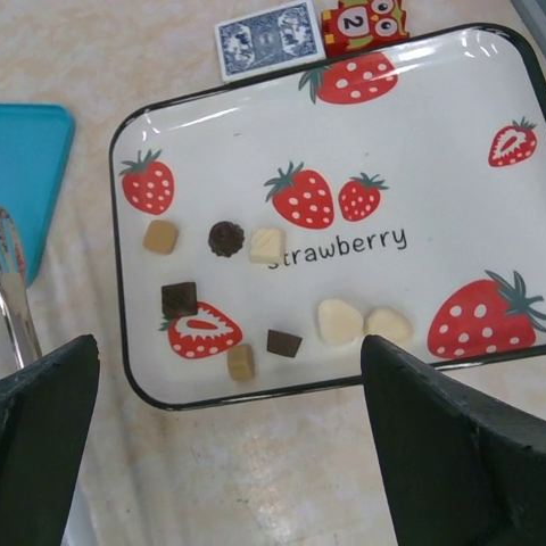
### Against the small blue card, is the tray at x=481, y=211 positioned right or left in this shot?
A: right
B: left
A: right

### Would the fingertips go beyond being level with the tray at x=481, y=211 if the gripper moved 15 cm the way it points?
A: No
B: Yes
A: No

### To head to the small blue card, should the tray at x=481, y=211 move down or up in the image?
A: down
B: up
B: up

